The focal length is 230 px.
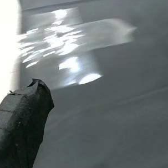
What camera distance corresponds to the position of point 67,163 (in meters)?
0.154

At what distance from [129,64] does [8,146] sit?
174mm

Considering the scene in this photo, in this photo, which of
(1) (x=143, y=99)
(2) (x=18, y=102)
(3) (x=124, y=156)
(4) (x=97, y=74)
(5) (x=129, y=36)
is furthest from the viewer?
(5) (x=129, y=36)

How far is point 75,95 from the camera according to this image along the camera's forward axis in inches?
7.87

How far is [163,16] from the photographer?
0.950 ft

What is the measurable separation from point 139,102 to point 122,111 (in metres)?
0.017

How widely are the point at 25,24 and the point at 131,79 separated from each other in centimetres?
17.3

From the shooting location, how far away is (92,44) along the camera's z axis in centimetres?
25.6

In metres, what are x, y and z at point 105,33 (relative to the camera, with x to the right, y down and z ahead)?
(0.026, -0.060, 0.271)

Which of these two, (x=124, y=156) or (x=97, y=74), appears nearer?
(x=124, y=156)

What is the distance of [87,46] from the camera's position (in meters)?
0.256

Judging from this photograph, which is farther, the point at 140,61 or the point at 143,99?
the point at 140,61

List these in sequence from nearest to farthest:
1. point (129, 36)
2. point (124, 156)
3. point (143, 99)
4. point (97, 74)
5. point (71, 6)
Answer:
point (124, 156), point (143, 99), point (97, 74), point (129, 36), point (71, 6)

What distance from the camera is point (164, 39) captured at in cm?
25.0

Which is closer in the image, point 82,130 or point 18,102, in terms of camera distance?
point 18,102

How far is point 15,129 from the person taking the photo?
0.072 m

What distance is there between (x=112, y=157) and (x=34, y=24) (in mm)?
215

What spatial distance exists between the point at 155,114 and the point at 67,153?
7.1 centimetres

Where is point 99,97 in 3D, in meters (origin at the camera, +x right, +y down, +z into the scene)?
(0.013, 0.011, 0.196)

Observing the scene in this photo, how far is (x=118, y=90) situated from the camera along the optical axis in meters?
0.199

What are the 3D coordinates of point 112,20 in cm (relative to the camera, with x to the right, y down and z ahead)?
(3.7, -8.2, 29.3)

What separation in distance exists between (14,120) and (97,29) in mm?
226

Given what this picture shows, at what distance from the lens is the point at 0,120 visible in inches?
2.82
